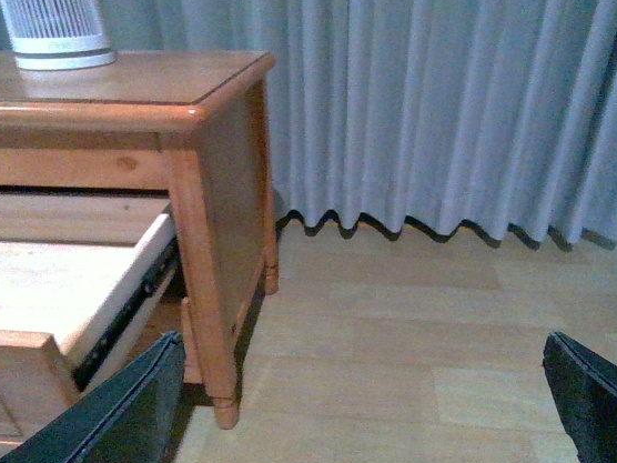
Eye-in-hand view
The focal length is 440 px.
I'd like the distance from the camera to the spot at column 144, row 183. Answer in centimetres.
Depth: 49.8 centimetres.
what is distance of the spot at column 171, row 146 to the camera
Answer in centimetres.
About 46.0 centimetres.
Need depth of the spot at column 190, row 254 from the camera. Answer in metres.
Around 0.518 metres.
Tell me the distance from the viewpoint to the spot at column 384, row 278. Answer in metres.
I'd estimate 1.051 metres.
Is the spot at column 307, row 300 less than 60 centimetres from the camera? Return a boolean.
false
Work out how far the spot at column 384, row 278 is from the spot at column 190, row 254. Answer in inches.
Looks like 24.7 inches.
